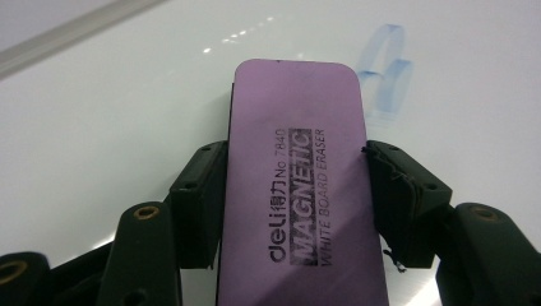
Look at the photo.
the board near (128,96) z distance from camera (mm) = 142
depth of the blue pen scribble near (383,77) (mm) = 148
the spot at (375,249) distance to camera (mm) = 80
